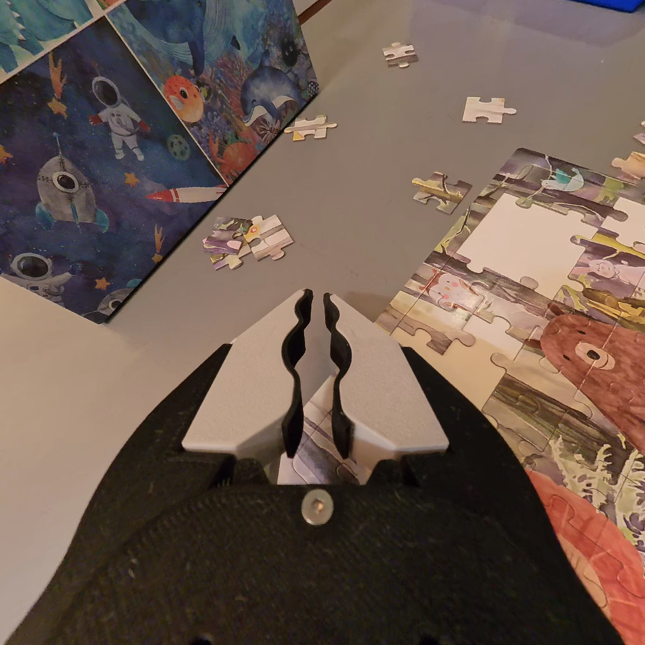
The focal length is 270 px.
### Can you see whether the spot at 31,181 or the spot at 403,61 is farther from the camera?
My answer is the spot at 403,61.

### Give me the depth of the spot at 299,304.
About 12.2 centimetres.

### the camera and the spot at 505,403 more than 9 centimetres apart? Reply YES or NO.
YES

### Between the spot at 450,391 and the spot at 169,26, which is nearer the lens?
Going with the spot at 450,391.

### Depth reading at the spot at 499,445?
It's about 6.5 centimetres away.

